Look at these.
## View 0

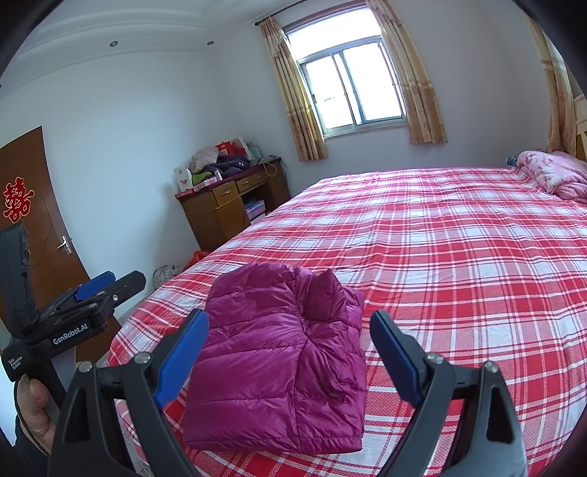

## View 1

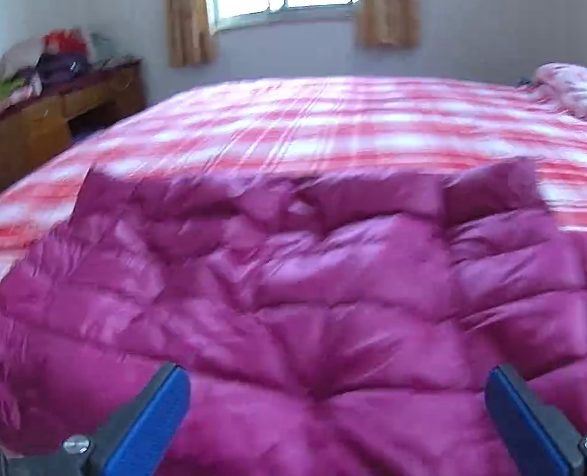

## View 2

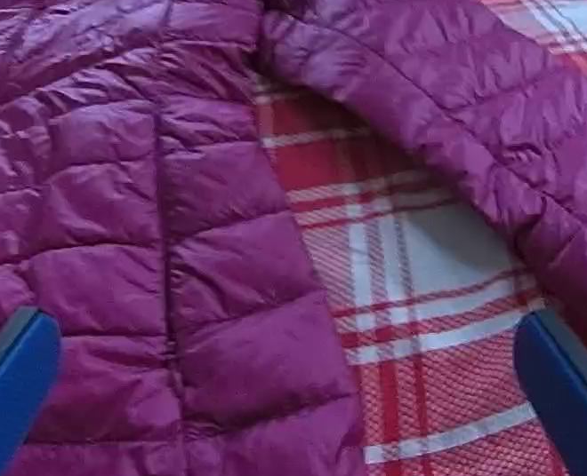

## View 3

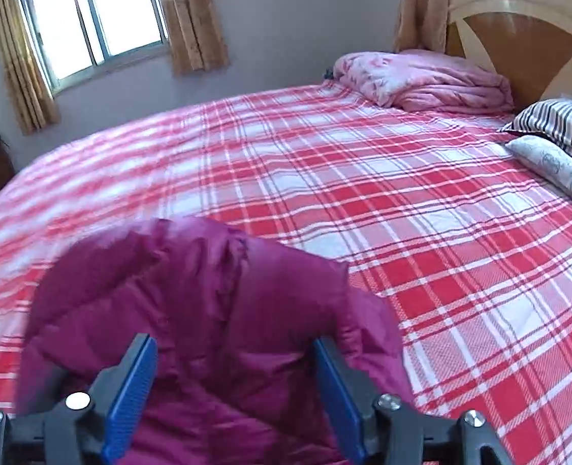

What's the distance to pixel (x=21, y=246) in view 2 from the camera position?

approx. 23.5 cm

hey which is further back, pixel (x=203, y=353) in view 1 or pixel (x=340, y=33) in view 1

pixel (x=340, y=33) in view 1

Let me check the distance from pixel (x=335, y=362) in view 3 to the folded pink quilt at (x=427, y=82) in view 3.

approx. 82.6 cm

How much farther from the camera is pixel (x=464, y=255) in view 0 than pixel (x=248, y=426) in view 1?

22.9 cm

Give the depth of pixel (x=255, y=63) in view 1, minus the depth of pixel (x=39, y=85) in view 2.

180.1 cm

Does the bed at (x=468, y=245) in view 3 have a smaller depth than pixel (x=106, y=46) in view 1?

yes

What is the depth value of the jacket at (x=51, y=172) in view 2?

approx. 26.3 cm

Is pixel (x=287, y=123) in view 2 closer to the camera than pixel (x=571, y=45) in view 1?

yes

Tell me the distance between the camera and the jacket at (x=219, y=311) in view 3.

approx. 12.4 cm

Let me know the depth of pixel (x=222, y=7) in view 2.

approx. 33.7 cm

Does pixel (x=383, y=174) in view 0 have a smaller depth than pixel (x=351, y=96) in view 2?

no

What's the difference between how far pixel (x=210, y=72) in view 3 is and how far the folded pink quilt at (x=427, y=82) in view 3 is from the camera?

approx. 108.1 cm

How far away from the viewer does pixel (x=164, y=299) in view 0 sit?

approx. 57.7 cm

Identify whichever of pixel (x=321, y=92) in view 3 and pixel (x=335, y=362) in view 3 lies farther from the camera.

pixel (x=321, y=92) in view 3

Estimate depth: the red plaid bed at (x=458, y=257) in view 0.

approx. 37.8 cm

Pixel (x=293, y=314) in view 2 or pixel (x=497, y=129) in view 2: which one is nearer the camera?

pixel (x=293, y=314) in view 2

